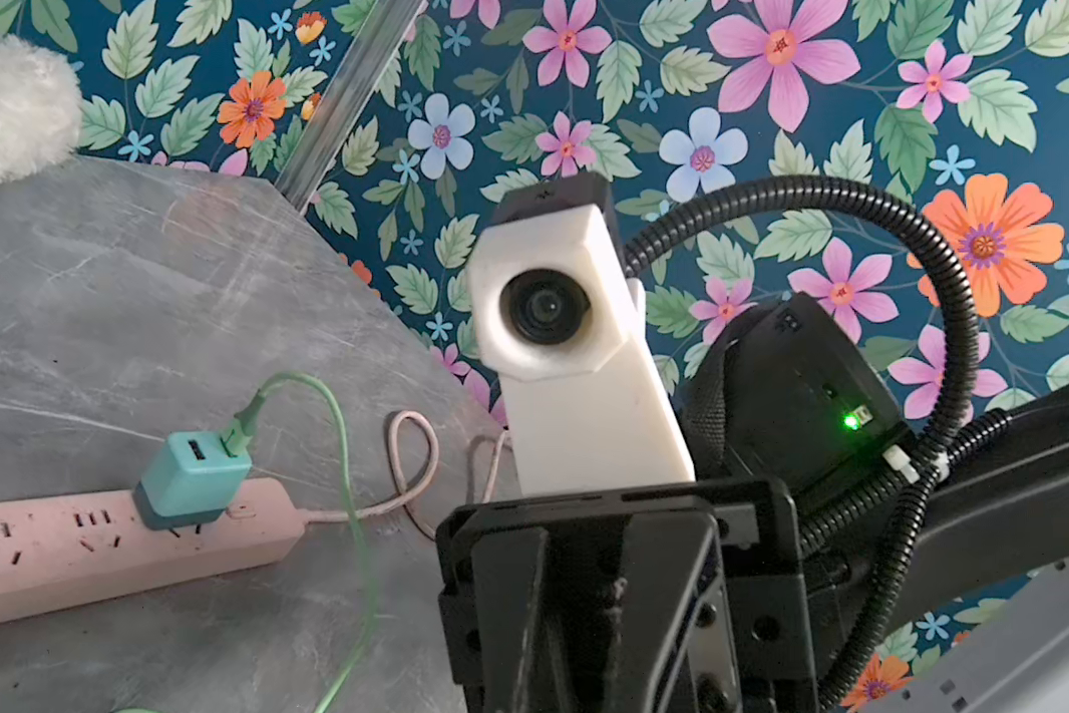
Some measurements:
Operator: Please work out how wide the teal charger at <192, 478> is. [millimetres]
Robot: 45 millimeters or so.
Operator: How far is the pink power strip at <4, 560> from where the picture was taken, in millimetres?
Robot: Approximately 288 millimeters.
